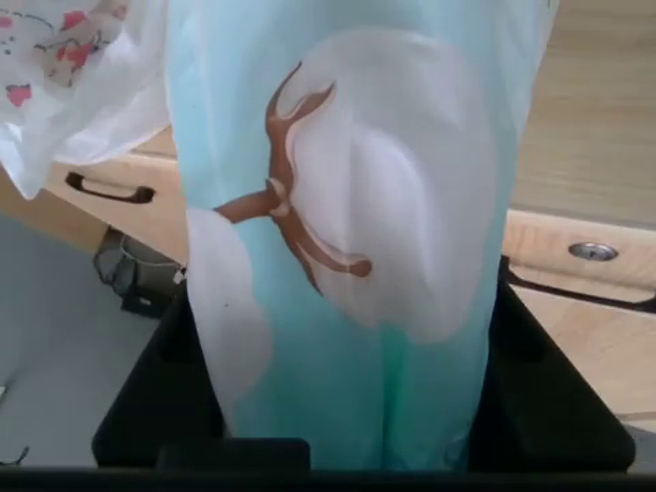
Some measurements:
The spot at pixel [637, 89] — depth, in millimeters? 254 millimeters.
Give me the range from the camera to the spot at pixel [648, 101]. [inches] 9.9 inches.
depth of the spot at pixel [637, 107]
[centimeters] 25.1 centimeters.
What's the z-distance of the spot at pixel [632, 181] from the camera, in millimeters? 238 millimeters.
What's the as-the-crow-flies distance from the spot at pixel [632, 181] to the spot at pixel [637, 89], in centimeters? 5.7 centimeters.
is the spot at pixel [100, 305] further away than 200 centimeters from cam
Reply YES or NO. NO.
